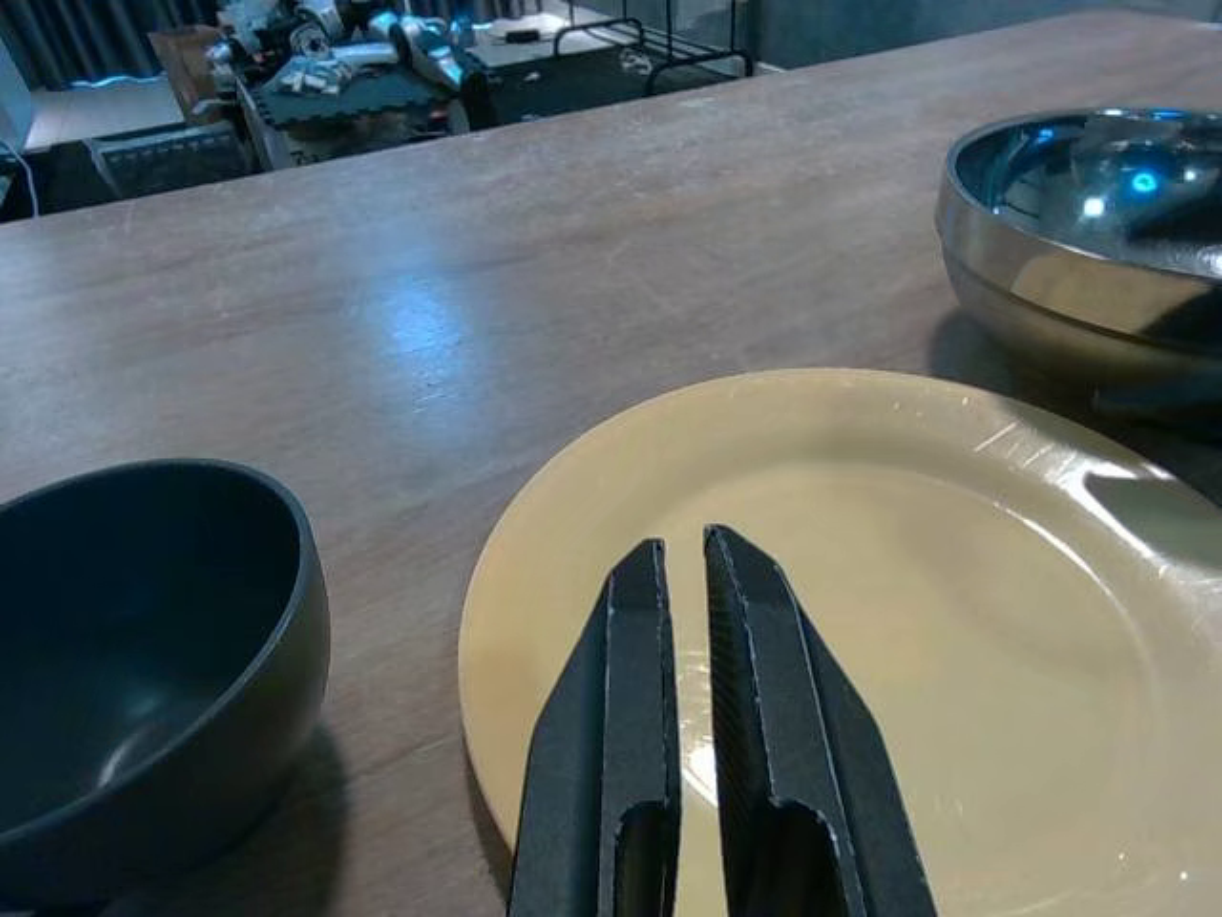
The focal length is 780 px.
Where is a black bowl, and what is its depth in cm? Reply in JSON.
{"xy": [134, 660], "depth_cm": 19.1}
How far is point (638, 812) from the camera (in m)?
0.065
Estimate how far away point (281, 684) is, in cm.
14.4
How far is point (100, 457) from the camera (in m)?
0.287
